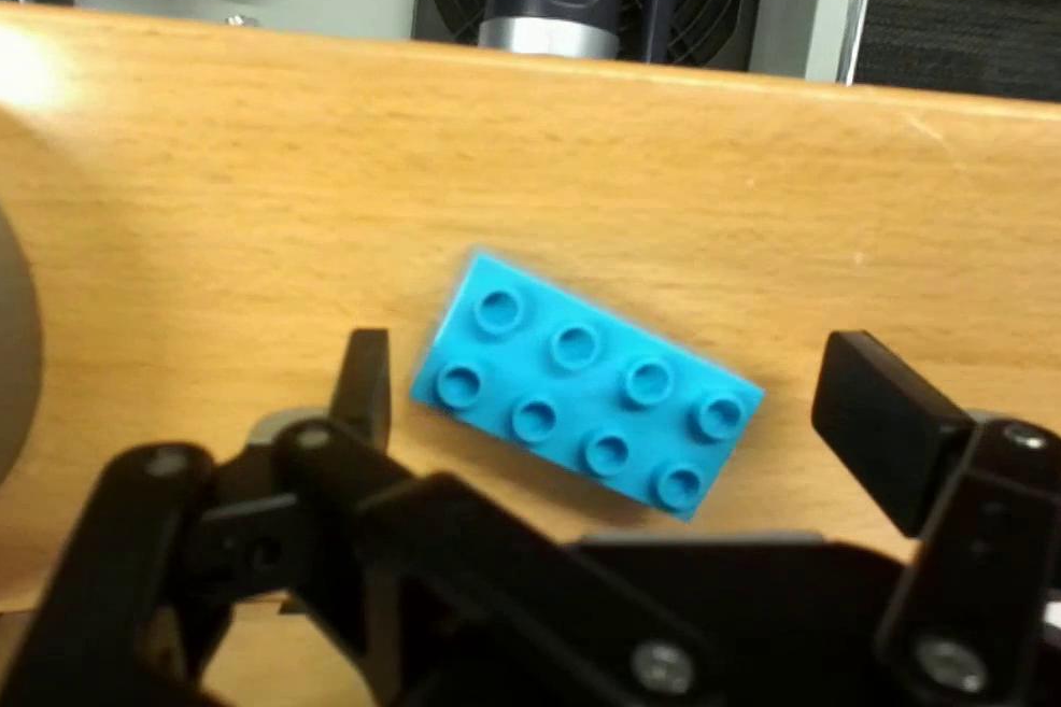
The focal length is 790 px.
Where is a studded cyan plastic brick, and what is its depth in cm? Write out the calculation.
Location: (584, 384)
Endpoints: (443, 322), (726, 460)
Size in the image = sqrt((726 - 443)^2 + (460 - 322)^2) = 315 px
True size ≈ 6.7 cm
Depth = focal length * true size / size in the image = 790 * 6.7 / 315 = 16.8 cm
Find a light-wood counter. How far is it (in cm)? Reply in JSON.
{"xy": [224, 256], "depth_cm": 16.4}
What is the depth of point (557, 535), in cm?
18.6
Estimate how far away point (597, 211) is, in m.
0.167
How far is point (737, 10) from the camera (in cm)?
29.3
